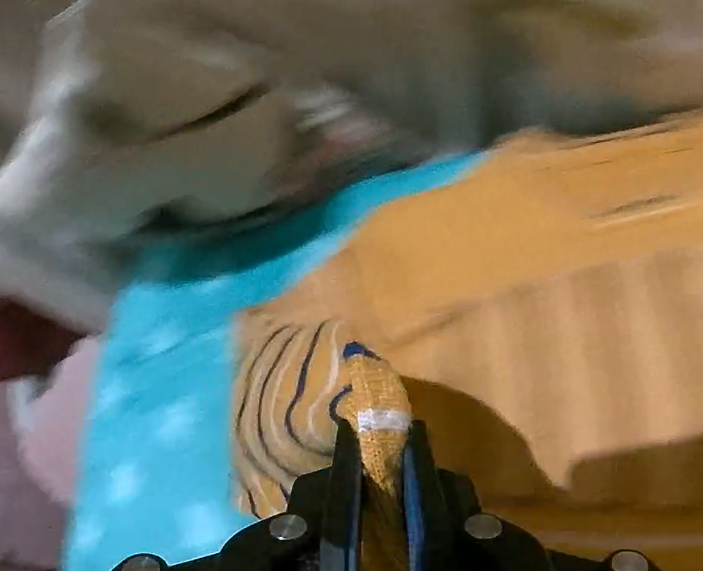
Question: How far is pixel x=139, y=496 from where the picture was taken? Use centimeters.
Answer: 36.3 cm

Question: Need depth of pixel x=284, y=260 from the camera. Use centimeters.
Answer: 36.5 cm

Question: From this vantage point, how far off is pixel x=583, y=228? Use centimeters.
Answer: 22.7 cm

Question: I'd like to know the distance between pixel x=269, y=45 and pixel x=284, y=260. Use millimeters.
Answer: 163 mm

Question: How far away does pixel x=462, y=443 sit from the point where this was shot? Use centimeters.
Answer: 22.2 cm

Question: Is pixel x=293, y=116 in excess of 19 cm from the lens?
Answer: Yes

